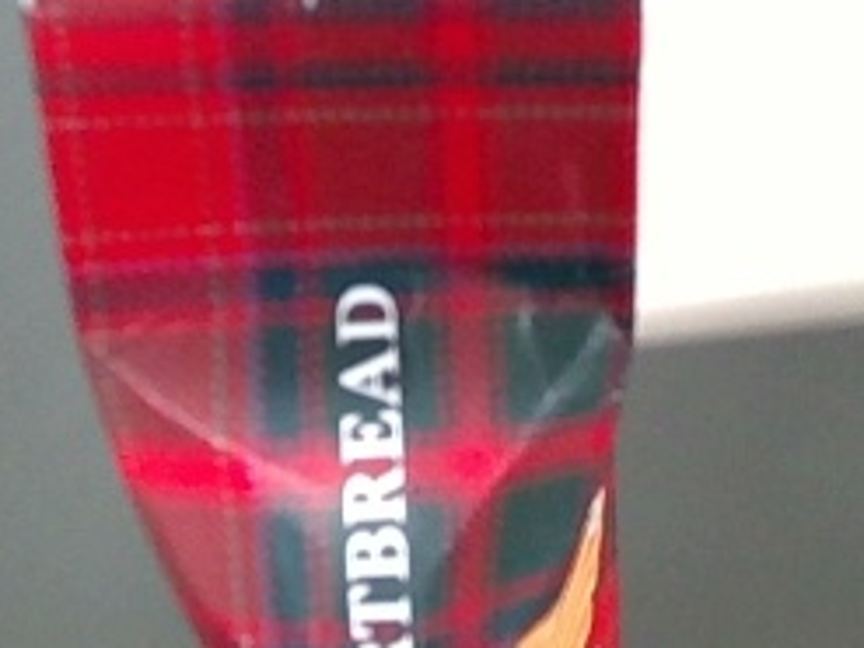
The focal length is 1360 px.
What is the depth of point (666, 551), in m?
0.511
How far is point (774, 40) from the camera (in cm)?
46.6
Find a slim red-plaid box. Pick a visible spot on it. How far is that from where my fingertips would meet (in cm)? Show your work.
Where the fingertips would meet: at (416, 639), depth ≈ 16.3 cm
Slim red-plaid box: at (341, 96), depth ≈ 8.7 cm
Ahead = object depth − fingertip depth = 8.7 − 16.3 = -7.6 cm
Right of the fingertips ≈ 0.1 cm
Down from the fingertips ≈ -5.9 cm
Total distance = √(ahead² + right² + down²) = √((-7.6)² + 0.1² + (-5.9)²) = 9.6 cm
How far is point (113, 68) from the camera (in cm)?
8.6
